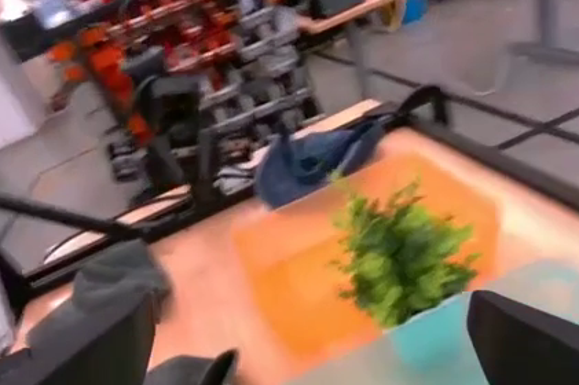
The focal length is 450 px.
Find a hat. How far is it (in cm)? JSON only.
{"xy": [299, 164], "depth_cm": 72.6}
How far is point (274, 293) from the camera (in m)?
0.54
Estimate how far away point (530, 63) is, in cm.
281.5
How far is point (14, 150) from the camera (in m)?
5.18
